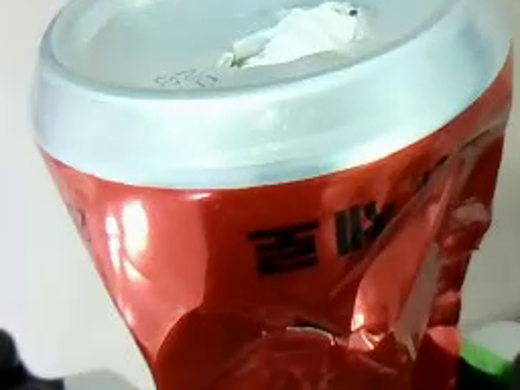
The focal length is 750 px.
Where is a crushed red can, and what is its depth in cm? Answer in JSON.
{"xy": [275, 100], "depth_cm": 7.7}
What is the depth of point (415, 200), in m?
0.085
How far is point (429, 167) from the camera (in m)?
0.084
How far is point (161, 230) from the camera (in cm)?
8.2
